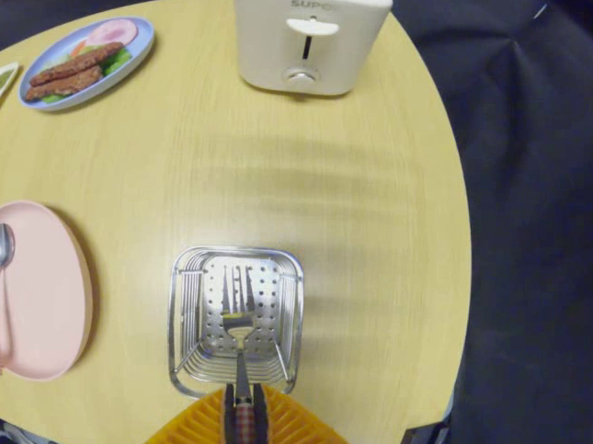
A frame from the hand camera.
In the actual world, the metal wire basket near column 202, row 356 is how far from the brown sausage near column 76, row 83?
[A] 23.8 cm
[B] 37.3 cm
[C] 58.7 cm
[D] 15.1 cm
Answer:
[B]
